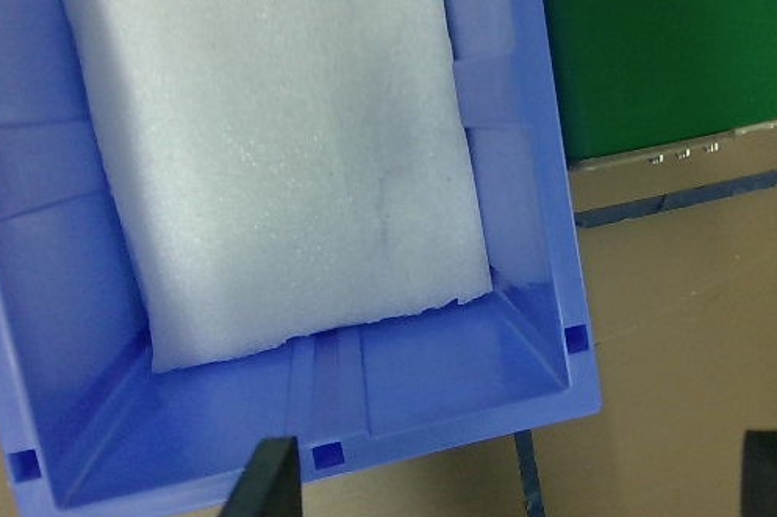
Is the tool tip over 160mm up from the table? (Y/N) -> Y
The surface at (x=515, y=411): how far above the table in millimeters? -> It's 140mm up.
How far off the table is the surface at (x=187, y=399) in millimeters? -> It's 65mm up.
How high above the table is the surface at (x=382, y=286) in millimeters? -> It's 32mm up.
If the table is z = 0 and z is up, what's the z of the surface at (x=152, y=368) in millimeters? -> It's 32mm up.
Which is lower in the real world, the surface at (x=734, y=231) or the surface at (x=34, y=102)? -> The surface at (x=734, y=231) is lower.
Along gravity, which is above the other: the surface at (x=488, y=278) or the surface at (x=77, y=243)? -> It's the surface at (x=77, y=243).
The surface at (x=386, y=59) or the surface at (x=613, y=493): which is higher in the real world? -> It's the surface at (x=386, y=59).
